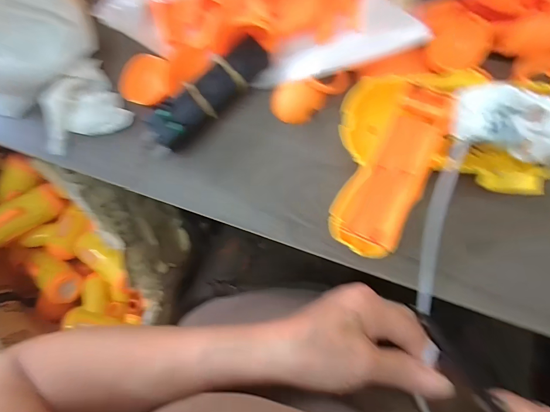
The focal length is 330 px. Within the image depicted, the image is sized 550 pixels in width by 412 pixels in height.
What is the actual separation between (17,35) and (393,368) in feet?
1.196

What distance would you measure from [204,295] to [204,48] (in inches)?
9.54

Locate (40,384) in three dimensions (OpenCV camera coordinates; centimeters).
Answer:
(-15.6, 11.9, 20.3)

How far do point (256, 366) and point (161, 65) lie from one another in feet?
0.769

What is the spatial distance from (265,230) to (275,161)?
5.6 centimetres

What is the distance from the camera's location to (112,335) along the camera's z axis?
22.0 centimetres

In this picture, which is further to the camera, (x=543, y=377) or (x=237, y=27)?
(x=543, y=377)

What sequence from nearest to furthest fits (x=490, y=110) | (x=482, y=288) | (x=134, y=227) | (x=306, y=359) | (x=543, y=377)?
(x=306, y=359)
(x=490, y=110)
(x=482, y=288)
(x=134, y=227)
(x=543, y=377)

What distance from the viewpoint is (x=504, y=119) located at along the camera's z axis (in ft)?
0.724

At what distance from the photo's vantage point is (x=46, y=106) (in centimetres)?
26.1

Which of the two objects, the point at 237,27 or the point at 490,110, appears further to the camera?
the point at 237,27

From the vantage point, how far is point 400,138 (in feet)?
0.768

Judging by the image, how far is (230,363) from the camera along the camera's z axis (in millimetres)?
203

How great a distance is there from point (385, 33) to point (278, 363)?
0.232 meters

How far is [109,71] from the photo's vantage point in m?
0.278

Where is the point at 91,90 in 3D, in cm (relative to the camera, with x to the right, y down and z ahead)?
(-15.9, -10.0, 26.8)

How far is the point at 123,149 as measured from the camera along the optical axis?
26.9 centimetres

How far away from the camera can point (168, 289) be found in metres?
0.369

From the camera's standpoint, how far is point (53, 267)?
20.85 inches

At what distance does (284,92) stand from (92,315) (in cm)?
49.5

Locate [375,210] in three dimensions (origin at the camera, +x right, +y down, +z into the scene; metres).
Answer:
(0.068, 0.003, 0.235)

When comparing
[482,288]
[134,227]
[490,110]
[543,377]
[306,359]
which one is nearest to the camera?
[306,359]

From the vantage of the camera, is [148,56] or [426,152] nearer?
[426,152]
